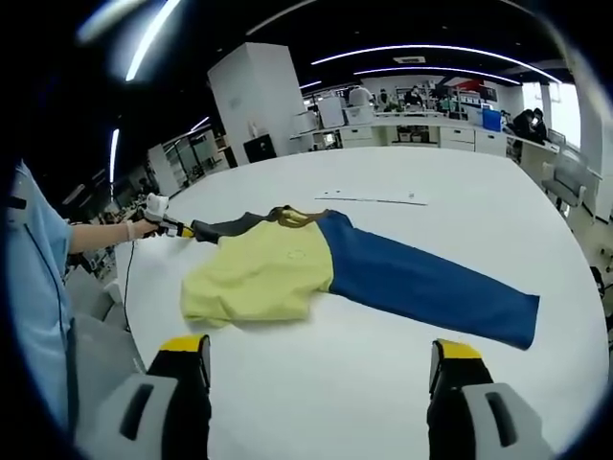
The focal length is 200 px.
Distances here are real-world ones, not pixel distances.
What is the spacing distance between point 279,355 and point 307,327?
0.052 meters

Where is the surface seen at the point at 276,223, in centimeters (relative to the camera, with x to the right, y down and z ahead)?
(-9.6, -5.1, 46.5)

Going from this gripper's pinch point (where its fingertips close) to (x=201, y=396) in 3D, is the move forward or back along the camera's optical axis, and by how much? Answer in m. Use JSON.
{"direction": "back", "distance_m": 0.072}

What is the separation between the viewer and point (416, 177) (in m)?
0.523

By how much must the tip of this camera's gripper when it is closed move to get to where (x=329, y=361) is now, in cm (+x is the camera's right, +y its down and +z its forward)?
(0.2, 7.4, 7.1)

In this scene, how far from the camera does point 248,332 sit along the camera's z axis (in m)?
0.253

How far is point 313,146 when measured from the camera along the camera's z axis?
112.92 inches

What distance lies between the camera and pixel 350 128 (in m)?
2.011

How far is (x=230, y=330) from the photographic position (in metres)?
0.260

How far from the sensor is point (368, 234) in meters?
0.356

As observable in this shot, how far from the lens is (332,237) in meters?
0.368

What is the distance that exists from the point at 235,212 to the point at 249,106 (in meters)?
2.617

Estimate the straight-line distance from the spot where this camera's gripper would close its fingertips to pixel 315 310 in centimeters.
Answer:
13.7

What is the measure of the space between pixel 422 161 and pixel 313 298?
656mm

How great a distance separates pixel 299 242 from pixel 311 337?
0.644 ft

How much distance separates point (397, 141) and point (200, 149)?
18.862 ft

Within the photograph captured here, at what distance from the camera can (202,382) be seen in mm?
64

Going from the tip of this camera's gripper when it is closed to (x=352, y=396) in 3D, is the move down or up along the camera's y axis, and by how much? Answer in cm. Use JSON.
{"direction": "down", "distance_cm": 9.6}

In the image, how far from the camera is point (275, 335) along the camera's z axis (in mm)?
241

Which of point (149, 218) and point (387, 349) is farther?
point (149, 218)

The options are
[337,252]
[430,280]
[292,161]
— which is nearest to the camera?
[430,280]

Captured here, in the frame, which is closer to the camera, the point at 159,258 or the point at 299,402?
the point at 299,402

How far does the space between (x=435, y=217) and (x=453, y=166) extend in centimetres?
37.5

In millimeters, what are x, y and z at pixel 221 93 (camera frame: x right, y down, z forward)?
(-1525, -2428, 2264)

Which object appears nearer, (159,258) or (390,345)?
(390,345)

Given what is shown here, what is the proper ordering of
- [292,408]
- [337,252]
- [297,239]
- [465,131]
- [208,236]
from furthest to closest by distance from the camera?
[465,131] → [208,236] → [297,239] → [337,252] → [292,408]

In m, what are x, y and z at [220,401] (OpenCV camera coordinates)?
(-0.118, 0.189, 0.171)
